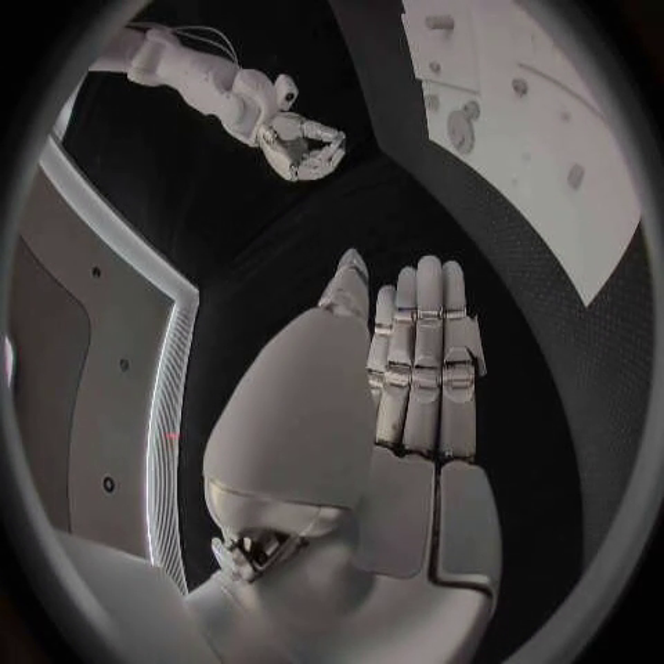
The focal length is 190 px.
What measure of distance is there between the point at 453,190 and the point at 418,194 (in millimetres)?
629

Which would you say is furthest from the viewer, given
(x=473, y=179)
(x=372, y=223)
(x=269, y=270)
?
(x=269, y=270)

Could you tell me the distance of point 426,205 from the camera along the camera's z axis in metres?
0.77

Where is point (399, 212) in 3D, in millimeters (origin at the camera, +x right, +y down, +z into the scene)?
(315, -474, 831)

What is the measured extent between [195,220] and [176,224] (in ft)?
0.56

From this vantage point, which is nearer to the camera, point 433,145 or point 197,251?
point 433,145

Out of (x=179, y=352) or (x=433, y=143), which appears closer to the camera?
(x=433, y=143)

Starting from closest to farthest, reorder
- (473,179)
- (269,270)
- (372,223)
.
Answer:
(473,179)
(372,223)
(269,270)

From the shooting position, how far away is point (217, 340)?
3.712ft

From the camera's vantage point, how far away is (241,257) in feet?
4.58

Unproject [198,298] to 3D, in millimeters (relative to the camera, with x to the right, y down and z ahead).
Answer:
(-1310, -260, 1513)

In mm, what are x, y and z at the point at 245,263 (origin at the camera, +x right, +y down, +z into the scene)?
(-695, -425, 1326)

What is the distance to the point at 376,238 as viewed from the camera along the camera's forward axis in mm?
832

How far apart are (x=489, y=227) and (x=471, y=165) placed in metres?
0.10

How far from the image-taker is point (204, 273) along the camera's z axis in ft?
4.75

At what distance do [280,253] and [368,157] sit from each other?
83.4cm

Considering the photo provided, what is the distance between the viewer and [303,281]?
0.95 m

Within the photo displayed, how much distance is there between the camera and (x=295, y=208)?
1276 mm

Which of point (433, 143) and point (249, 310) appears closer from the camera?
point (433, 143)

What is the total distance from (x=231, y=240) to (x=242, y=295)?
0.48m

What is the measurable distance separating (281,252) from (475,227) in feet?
3.54

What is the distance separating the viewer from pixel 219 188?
1006 millimetres

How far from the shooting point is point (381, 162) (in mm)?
1053
